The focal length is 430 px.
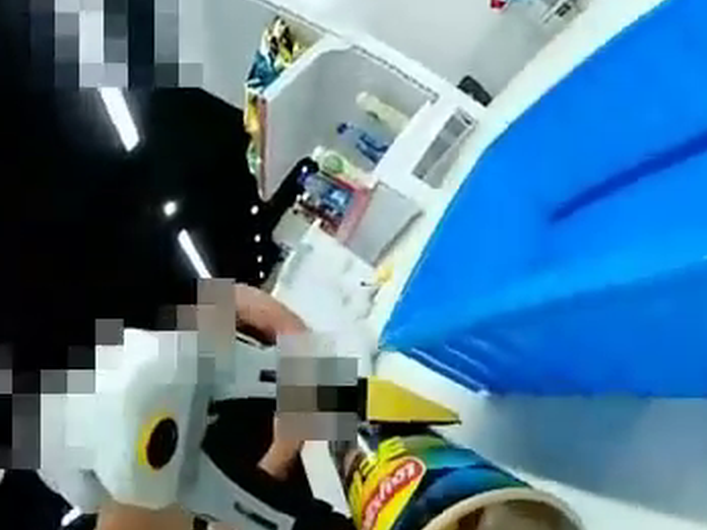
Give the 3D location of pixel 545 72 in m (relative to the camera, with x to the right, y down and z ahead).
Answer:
(0.350, -0.408, 0.739)

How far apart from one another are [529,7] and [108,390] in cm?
272.3

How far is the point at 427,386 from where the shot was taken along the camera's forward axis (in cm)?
35.3

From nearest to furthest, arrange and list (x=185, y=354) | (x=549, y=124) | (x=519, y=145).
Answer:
(x=185, y=354), (x=549, y=124), (x=519, y=145)

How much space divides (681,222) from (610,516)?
13.5 centimetres

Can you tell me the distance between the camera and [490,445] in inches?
8.26

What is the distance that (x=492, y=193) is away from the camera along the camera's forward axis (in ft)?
0.926

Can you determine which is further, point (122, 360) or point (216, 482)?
point (216, 482)

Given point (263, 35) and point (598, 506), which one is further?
point (263, 35)

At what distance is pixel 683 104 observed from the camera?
0.520 feet

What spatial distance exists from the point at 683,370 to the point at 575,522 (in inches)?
2.30

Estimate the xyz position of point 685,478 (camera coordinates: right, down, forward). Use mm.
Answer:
(98, 62, 88)

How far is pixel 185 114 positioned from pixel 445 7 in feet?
7.467

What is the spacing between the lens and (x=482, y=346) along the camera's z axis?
16.1 centimetres

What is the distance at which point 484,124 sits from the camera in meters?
1.029

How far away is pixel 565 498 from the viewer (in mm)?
133

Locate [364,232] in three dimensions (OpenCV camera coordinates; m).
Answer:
(0.034, -0.104, 1.372)

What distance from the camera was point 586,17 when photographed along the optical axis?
737 millimetres

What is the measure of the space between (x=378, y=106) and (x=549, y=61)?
53.3 centimetres

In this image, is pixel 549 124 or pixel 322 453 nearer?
pixel 549 124

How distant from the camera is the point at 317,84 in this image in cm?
124.5

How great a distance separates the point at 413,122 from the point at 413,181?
0.602ft

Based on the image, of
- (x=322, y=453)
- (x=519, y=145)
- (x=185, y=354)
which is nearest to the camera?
(x=185, y=354)
